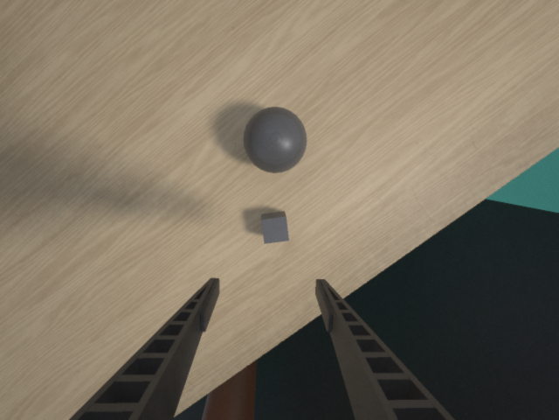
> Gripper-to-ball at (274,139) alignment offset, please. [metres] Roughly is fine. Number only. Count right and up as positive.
[+0.01, +0.09]
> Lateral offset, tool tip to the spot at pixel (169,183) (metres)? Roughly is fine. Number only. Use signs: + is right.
-0.10
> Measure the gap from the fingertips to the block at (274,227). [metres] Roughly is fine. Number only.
0.09
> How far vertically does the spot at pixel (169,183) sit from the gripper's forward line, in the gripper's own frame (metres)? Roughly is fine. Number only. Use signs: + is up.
+0.05
